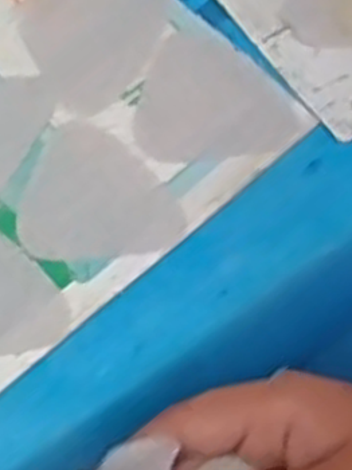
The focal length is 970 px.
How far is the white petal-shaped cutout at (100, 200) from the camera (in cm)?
37.3
